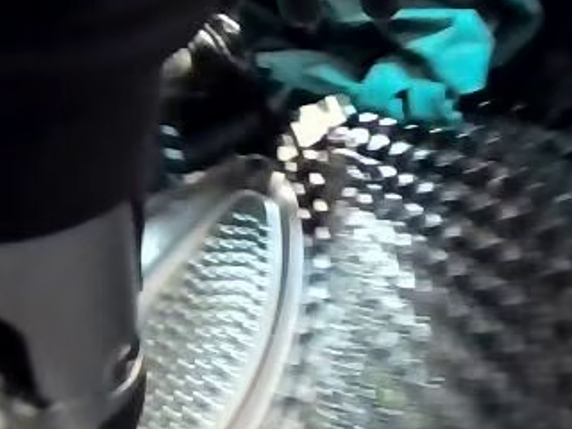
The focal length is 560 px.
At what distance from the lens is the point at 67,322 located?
0.076 meters

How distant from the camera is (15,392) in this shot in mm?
83

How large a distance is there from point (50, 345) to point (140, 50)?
0.042 meters

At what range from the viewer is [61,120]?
0.192ft

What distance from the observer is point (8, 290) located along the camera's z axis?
7.0cm

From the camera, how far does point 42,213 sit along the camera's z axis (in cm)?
6.5

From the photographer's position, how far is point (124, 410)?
9.5 cm

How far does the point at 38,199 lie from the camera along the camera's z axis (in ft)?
0.208

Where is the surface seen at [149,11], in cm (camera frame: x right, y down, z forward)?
(-1.4, -2.1, 5.6)

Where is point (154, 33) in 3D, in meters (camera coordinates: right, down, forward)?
(-0.014, -0.019, 0.058)

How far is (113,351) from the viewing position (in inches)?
3.31
